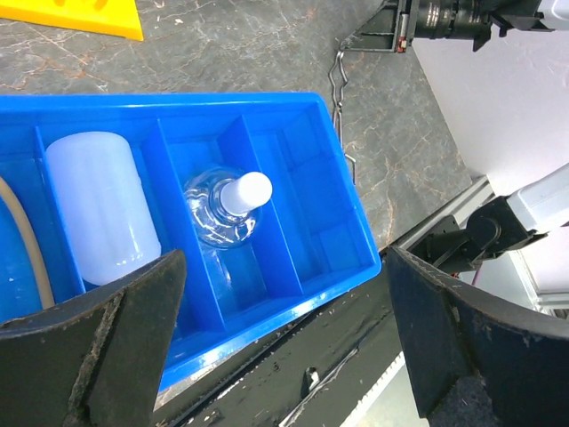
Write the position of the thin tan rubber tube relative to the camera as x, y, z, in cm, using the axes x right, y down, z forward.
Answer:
(-19.3, -0.5, 24.1)
